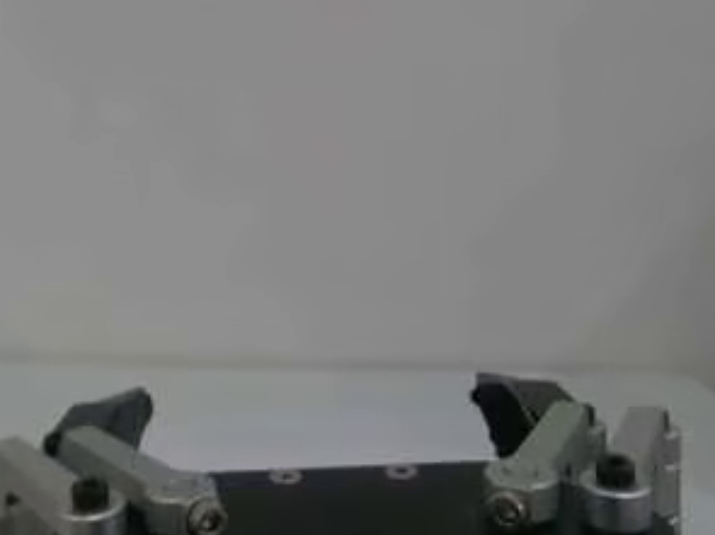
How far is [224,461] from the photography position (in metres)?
0.434

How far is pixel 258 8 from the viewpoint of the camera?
52.5 centimetres

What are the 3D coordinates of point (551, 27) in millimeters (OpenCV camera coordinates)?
(127, -160, 537)

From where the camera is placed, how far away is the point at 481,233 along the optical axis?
573mm

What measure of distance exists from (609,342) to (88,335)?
1.246 feet

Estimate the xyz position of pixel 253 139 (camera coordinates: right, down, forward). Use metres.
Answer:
(-0.074, -0.089, 0.549)

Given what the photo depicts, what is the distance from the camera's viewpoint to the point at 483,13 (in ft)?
1.747

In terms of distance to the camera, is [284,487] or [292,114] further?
[292,114]

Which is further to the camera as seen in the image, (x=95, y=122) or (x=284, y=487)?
(x=95, y=122)

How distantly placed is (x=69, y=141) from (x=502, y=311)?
1.090 feet

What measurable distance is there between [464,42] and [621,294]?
210mm

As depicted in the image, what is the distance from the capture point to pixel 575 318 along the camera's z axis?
592mm

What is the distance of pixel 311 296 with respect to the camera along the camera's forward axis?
1.907 feet

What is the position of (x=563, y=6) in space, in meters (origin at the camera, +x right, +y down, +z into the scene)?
(0.135, -0.173, 0.533)

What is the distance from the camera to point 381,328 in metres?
0.589

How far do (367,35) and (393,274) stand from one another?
16.9 cm

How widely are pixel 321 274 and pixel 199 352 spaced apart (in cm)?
10.8

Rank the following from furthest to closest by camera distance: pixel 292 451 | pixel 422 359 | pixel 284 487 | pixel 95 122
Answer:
pixel 422 359, pixel 95 122, pixel 292 451, pixel 284 487

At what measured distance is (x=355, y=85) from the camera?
542 mm

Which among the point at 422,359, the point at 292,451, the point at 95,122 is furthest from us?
the point at 422,359

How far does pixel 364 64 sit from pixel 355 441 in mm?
248

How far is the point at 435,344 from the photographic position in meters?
0.594

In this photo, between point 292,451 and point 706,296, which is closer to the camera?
point 292,451
